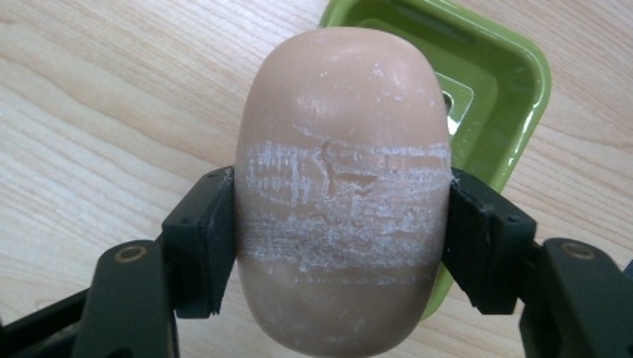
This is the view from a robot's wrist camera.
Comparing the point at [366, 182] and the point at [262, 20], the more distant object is the point at [262, 20].
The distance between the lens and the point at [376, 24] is 13.8cm.
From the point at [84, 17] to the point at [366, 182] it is 15.9cm.
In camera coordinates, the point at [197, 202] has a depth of 7.3cm.
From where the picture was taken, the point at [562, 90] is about 16.2cm away.
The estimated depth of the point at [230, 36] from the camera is 15.1cm.
